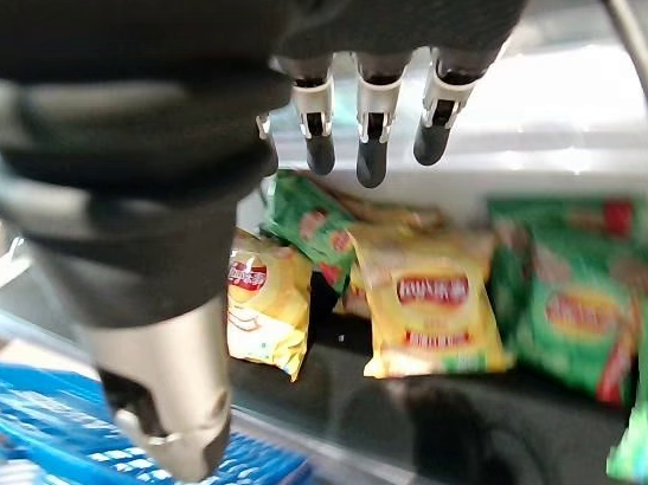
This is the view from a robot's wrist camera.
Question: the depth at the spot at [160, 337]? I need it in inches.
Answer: 2.7 inches or so.

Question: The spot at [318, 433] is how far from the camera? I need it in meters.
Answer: 0.394 meters from the camera.

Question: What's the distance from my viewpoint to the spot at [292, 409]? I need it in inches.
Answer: The camera is 16.6 inches from the spot at [292, 409].

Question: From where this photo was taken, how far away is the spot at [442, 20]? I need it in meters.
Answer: That's 0.074 meters.

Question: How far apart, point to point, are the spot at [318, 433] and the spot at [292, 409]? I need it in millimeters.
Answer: My estimate is 43 millimeters.

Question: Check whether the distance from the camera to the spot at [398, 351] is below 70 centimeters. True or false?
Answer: true

